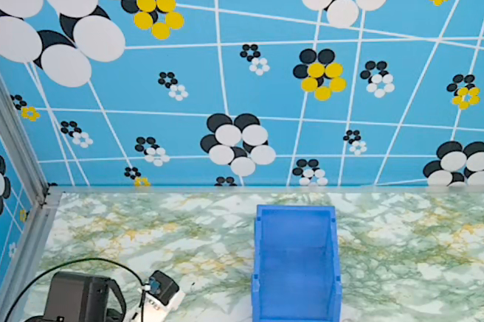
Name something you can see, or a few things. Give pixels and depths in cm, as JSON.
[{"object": "blue plastic bin", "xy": [296, 266], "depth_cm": 109.5}]
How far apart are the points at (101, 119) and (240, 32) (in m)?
0.350
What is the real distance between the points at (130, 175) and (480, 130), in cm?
77.1
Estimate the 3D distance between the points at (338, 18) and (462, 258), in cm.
52.9
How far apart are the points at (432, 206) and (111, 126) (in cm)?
71.1
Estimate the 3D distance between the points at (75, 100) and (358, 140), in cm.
59.0
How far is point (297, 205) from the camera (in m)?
1.214
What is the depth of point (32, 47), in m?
0.994
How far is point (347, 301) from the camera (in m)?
1.041
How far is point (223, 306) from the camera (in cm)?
103.3
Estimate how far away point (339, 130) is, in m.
1.151
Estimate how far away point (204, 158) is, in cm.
121.0
